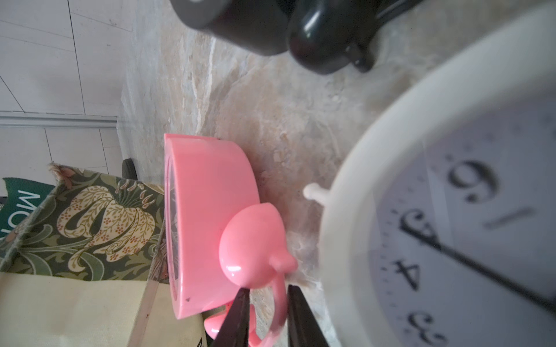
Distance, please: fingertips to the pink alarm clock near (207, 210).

4.9 centimetres from the fingertips.

